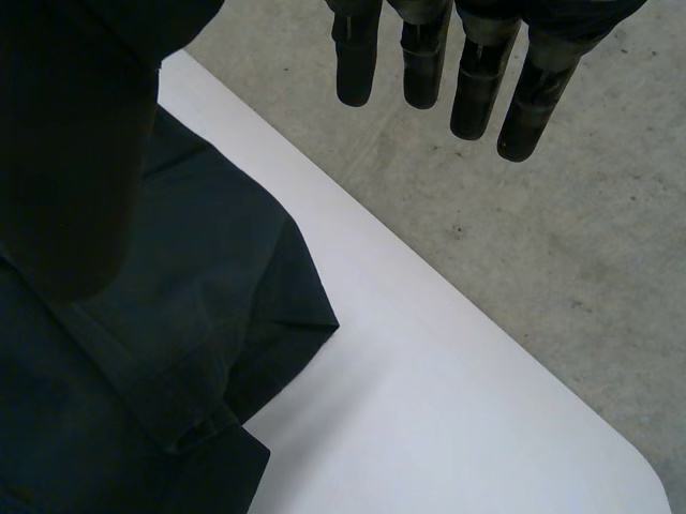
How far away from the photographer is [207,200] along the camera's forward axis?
1.075 feet

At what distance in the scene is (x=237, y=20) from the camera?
796mm

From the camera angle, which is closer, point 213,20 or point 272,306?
point 272,306

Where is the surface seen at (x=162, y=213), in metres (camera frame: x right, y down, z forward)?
(-0.125, -0.028, 0.299)

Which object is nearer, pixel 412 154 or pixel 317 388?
pixel 317 388

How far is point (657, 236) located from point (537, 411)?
0.284m

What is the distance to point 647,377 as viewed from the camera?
1.966 ft

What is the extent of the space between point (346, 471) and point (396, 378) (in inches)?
4.99

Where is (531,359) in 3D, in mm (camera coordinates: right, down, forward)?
(299, 165, 654)

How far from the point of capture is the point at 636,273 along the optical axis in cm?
58.0

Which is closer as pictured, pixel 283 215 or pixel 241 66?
pixel 283 215

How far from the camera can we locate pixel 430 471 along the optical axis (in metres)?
0.363

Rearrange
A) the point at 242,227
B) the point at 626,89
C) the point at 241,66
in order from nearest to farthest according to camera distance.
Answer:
the point at 242,227
the point at 626,89
the point at 241,66

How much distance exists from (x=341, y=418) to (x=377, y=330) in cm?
13.5

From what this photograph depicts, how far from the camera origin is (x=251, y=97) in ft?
2.681

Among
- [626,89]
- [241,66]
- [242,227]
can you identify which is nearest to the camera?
[242,227]

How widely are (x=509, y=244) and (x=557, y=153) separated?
0.147 meters

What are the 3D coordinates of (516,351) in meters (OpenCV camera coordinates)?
(0.270, 0.150, 0.643)

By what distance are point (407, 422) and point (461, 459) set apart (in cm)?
6.5

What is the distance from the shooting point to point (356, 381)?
39.1 cm

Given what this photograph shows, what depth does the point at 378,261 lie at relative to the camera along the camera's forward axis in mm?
603

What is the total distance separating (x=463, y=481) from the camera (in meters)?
0.378

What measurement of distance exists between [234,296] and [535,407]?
455mm
